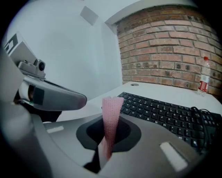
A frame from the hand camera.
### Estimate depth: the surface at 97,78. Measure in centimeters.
43.9 cm

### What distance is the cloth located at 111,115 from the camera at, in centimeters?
6.9 cm

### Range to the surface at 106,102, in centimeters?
7.3 cm

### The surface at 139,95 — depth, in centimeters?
24.5 cm

